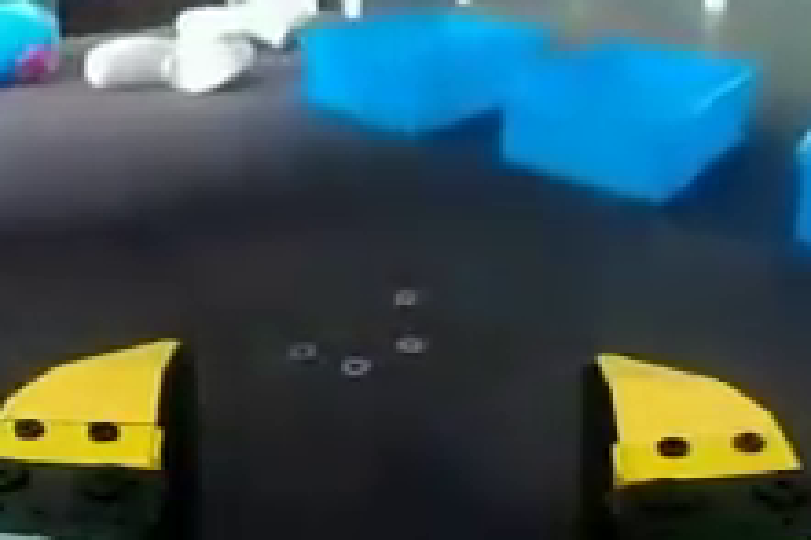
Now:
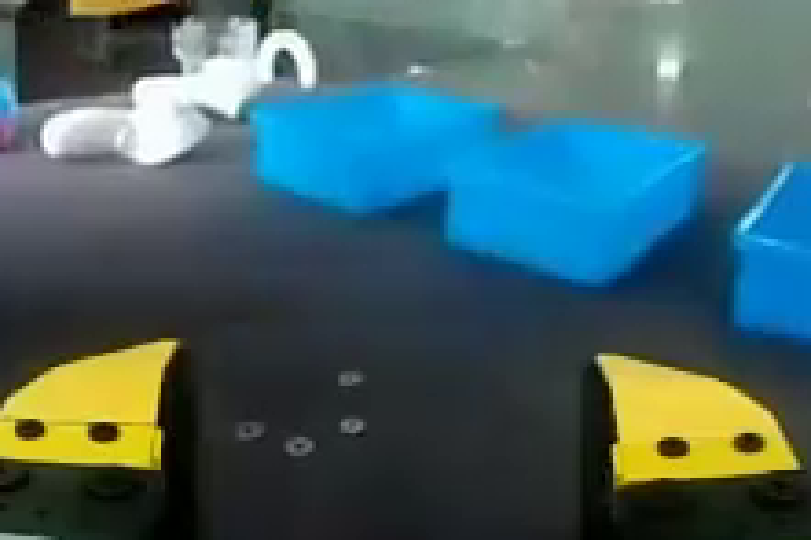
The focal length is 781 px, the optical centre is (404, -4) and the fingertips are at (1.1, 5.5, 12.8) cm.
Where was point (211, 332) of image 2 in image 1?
[260, 259]
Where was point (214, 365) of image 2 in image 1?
[260, 300]
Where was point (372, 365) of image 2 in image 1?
[429, 284]
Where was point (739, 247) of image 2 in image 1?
[801, 163]
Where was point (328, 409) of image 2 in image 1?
[384, 329]
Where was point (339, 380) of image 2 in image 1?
[395, 299]
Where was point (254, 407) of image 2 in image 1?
[306, 330]
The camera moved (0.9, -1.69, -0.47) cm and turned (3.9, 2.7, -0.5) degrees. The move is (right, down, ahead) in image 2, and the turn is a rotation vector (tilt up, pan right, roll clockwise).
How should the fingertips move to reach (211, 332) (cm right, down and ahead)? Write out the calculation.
Same point in image 1: (260, 259)
Lens distortion: too large to triangulate
Depth ~ 32.7 cm
Right of the camera ~ -8.9 cm
Down from the camera ~ 15.4 cm
Offset = (right, down, depth) - fingertips = (-8.9, 15.4, 32.7) - (1.1, 5.5, 12.8) = (-10.0, 9.9, 19.9) cm
Between the fingers? no
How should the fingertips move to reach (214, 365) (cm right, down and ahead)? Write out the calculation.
Same point in image 1: (260, 300)
Lens distortion: too large to triangulate
Depth ~ 29.7 cm
Right of the camera ~ -8.0 cm
Down from the camera ~ 15.6 cm
Offset = (right, down, depth) - fingertips = (-8.0, 15.6, 29.7) - (1.1, 5.5, 12.8) = (-9.1, 10.1, 16.9) cm
Between the fingers? no
